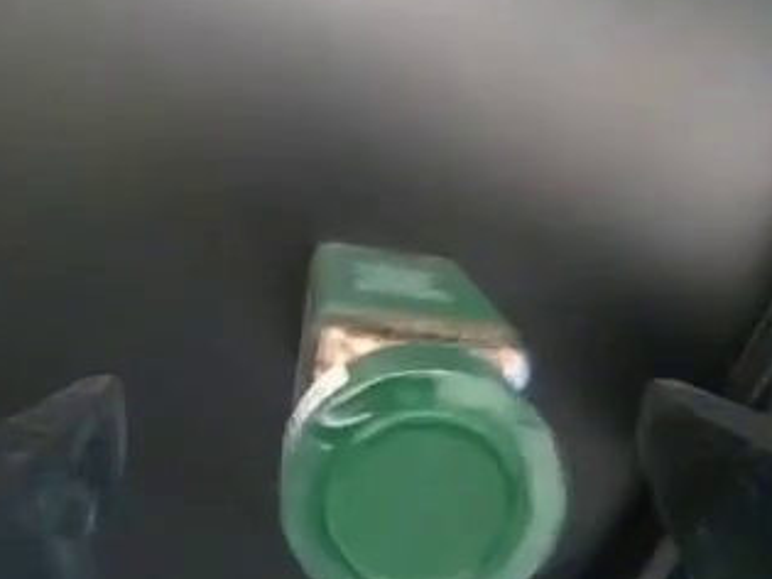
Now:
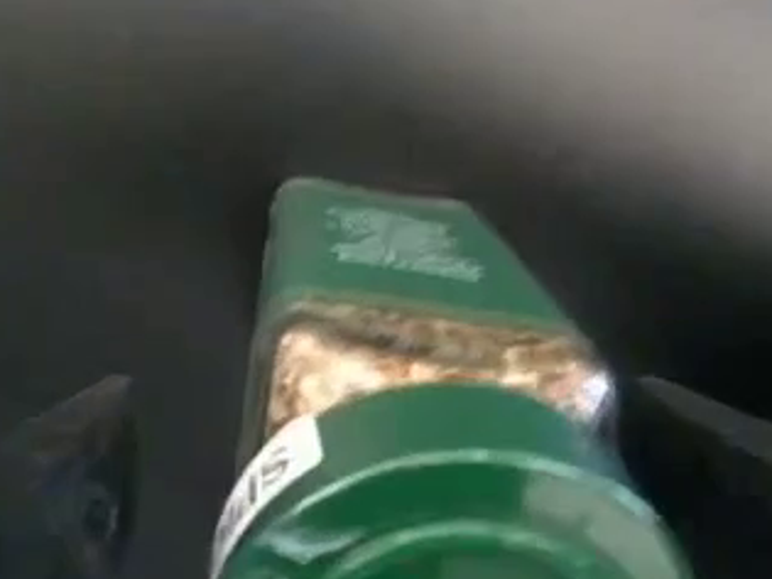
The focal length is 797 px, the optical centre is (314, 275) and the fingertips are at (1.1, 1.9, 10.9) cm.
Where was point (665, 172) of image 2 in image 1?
[603, 227]
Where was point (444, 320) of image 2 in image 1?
[425, 320]
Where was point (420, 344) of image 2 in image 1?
[410, 330]
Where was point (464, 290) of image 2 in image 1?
[440, 305]
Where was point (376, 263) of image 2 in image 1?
[382, 290]
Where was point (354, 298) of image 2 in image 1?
[368, 305]
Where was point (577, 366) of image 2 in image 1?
[511, 350]
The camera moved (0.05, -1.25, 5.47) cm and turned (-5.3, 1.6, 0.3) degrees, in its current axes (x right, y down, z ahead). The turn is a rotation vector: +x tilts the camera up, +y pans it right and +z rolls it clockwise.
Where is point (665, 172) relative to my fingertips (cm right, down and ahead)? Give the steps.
In image 1: (603, 227)
Lens distortion: small
With the camera's turn undone = (603, 227) rotated by (5.3, -1.6, -0.3) degrees = (580, 152)
Disparity in x = 580 - 665 = -85 px
Pixels from centre = 580 - 314 = 266 px
Depth = (focal length · move right - pixels from centre · move ahead) / disparity = (797 · 0.05 - 266 · 5.47) / (-85) = (39.85 - 1455.02) / (-85) = -1415.17 / (-85) = 16.6 cm
Right of the camera = (x - centre x) · depth / focal length = (665 - 314) · 16.6 / 797 = 7.3 cm
Down from the camera = (y - centre y) · depth / focal length = (172 - 275) · 16.6 / 797 = -2.1 cm
Offset = (right, down, depth) - fingertips = (7.3, -2.1, 16.6) - (1.1, 1.9, 10.9) = (6.2, -4.0, 5.7) cm
Is that point where the fingertips would close? no
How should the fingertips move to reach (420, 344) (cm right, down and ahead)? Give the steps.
In image 1: (410, 330)
Lens distortion: small
With the camera's turn undone = (410, 330) rotated by (5.3, -1.6, -0.3) degrees = (387, 256)
Disparity in y = 256 - 344 = -88 px
Pixels from centre = 256 - 275 = -19 px
Depth = (focal length · move down - pixels from centre · move ahead) / disparity = (797 · (-1.25) - (-19) · 5.47) / (-88) = (-996.25 - (-103.93)) / (-88) = -892.32 / (-88) = 10.1 cm
Right of the camera = (x - centre x) · depth / focal length = (420 - 314) · 10.1 / 797 = 1.3 cm
Down from the camera = (y - centre y) · depth / focal length = (344 - 275) · 10.1 / 797 = 0.9 cm
Offset = (right, down, depth) - fingertips = (1.3, 0.9, 10.1) - (1.1, 1.9, 10.9) = (0.2, -1.0, -0.8) cm
Is that point where the fingertips would close? maybe
